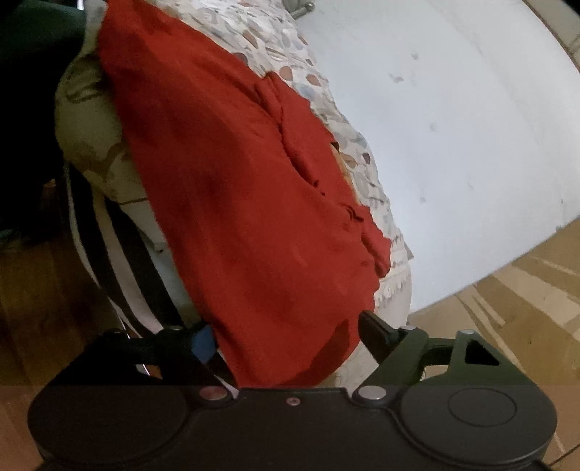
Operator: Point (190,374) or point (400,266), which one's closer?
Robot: Point (190,374).
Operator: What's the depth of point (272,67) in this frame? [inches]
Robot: ~23 in.
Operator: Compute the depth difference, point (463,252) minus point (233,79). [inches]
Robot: ~46 in.
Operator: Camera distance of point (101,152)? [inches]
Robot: ~5 in.
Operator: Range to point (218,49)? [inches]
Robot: ~10 in.
